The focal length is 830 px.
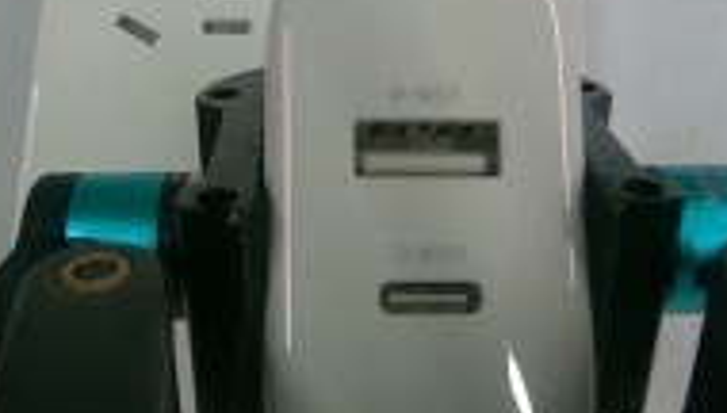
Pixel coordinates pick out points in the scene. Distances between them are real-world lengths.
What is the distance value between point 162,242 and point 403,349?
2.7cm

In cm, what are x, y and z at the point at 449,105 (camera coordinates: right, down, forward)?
(0.9, -1.1, 8.8)

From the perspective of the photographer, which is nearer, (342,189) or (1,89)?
(342,189)

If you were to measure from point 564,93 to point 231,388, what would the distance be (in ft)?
0.154

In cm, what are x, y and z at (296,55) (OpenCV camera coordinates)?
(-0.7, -1.6, 9.0)

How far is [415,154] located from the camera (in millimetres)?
86

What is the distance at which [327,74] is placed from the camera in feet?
0.293

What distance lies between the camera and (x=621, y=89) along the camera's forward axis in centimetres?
15.7

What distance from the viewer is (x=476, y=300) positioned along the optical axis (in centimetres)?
8.3

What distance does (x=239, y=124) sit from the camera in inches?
3.83

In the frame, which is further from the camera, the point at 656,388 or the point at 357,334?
the point at 656,388

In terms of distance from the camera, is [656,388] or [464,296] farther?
[656,388]

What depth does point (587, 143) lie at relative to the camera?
96 mm

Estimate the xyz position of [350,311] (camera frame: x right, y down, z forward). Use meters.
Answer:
(-0.001, 0.010, 0.083)

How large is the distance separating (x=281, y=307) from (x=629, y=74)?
10.0cm

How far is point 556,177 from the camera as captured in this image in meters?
0.087

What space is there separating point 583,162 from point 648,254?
0.039 ft

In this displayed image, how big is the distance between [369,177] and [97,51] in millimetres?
65

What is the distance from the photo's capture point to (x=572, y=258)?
3.36 inches

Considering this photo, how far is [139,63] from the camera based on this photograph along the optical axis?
0.423ft

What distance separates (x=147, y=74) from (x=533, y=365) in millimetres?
77
